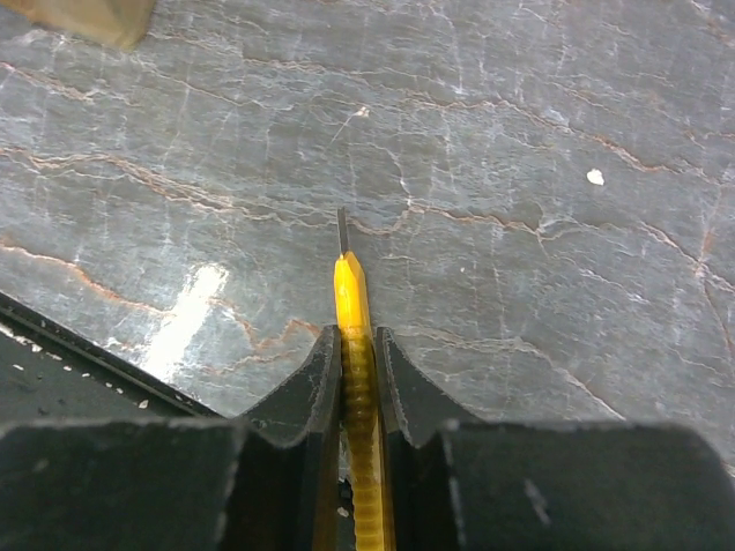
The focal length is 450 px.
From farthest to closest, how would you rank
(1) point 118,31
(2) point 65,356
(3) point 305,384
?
(1) point 118,31, (2) point 65,356, (3) point 305,384

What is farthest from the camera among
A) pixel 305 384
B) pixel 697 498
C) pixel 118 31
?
pixel 118 31

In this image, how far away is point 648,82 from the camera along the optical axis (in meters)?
0.194

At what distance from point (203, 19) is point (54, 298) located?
120 millimetres

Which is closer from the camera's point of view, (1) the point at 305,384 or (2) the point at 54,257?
(1) the point at 305,384

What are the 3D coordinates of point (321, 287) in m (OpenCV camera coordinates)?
(-0.017, 0.004, 0.165)

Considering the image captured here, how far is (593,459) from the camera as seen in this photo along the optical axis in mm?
33

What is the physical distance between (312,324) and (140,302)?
6.1 cm

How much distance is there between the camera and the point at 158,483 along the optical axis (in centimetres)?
3.2

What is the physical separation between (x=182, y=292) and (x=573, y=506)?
0.152 meters

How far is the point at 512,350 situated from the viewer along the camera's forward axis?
0.553ft

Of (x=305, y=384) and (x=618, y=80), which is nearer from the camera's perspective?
(x=305, y=384)

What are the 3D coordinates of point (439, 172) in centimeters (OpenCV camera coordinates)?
(2.8, -4.0, 17.7)

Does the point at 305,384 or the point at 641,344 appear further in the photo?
the point at 641,344

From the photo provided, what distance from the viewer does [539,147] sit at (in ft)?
0.602

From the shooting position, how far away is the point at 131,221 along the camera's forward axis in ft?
0.531

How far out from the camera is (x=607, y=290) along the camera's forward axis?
176 mm

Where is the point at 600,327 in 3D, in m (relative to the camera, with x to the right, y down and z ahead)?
(0.090, 0.020, 0.174)

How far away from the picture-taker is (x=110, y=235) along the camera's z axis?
16.0 centimetres

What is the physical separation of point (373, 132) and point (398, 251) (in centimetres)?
4.8

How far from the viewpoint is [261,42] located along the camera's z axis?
0.178m

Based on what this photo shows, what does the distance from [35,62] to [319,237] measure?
0.125 m

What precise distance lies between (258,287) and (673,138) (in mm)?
183
